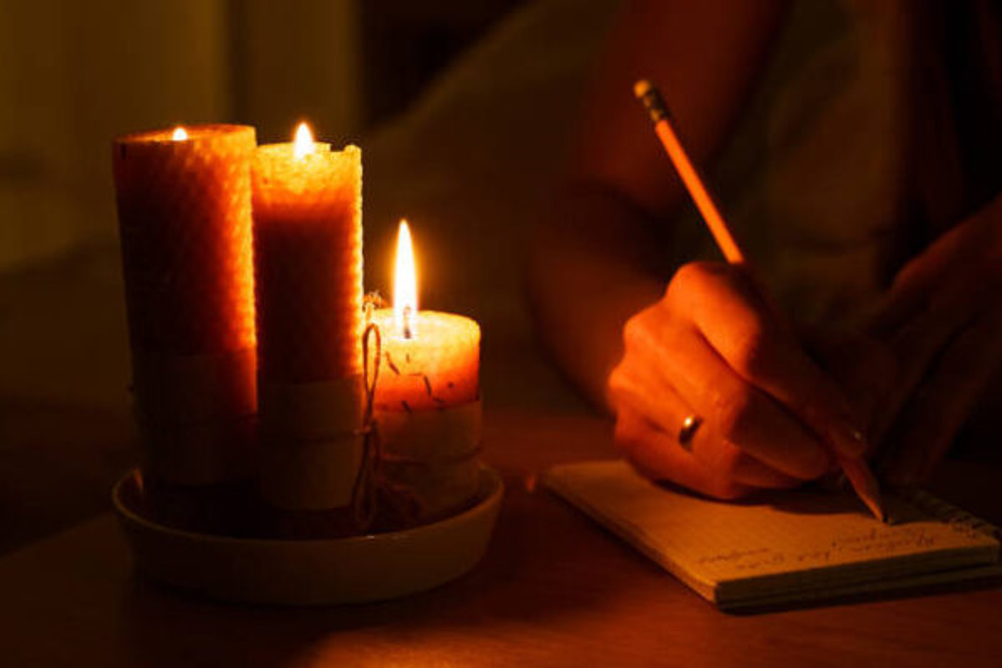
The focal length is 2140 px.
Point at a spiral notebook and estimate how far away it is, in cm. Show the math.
Location: (780, 538)
Edges: (543, 481), (1001, 568)
Apparent size = √((1001 − 543)² + (568 − 481)²) = 466 px
Physical size ≈ 17.0 cm
Depth = focal length × physical size / apparent size = 2140 × 17.0 / 466 = 78.1 cm
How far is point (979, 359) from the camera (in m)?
0.937
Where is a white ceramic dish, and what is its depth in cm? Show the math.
Location: (313, 555)
Edges: (136, 561), (483, 551)
Apparent size = √((483 − 136)² + (561 − 551)²) = 347 px
Physical size ≈ 12.0 cm
Depth = focal length × physical size / apparent size = 2140 × 12.0 / 347 = 74.0 cm
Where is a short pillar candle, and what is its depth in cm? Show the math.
Location: (426, 399)
Edges: (403, 222), (440, 516)
Apparent size = √((440 − 403)² + (516 − 222)²) = 296 px
Physical size ≈ 10.4 cm
Depth = focal length × physical size / apparent size = 2140 × 10.4 / 296 = 75.2 cm
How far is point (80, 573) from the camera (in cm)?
77.9
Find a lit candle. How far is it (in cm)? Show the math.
Location: (308, 321)
Edges: (304, 124), (311, 508)
Apparent size = √((311 − 304)² + (508 − 124)²) = 384 px
Physical size ≈ 13.1 cm
Depth = focal length × physical size / apparent size = 2140 × 13.1 / 384 = 73.0 cm
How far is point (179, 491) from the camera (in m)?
0.749
